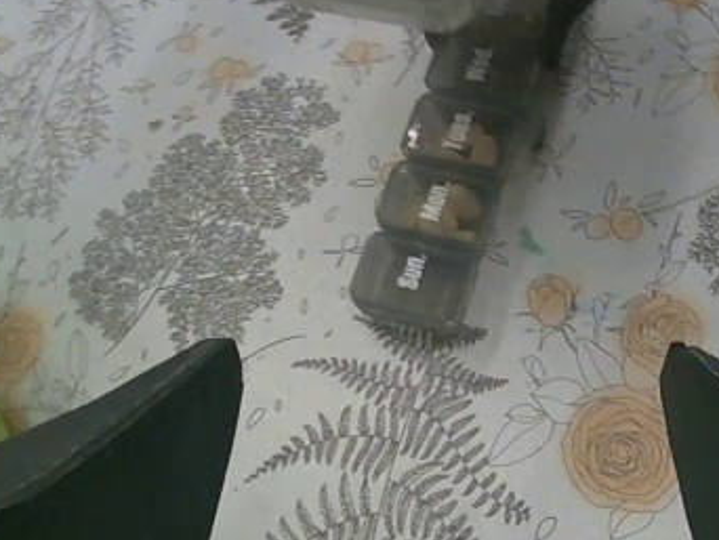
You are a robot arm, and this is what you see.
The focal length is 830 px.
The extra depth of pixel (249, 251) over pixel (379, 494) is 1.9 inches.
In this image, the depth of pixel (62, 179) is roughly 14.4 inches.
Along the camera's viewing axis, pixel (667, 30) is 12.1 inches out.
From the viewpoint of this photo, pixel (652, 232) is 11.1 inches away.
